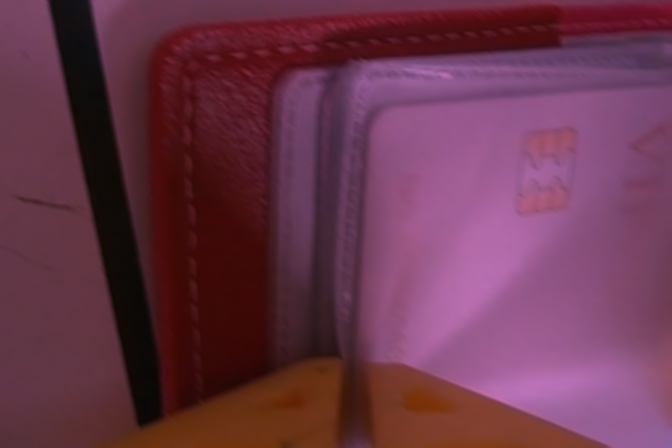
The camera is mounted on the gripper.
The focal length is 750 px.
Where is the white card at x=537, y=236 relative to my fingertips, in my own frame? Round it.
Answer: 1 inch to the right, 1 inch up and 1 inch forward.
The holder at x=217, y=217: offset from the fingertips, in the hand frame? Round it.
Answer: 1 inch to the left, 1 inch up and 0 inches forward.
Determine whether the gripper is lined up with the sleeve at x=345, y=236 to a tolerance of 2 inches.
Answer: Yep.
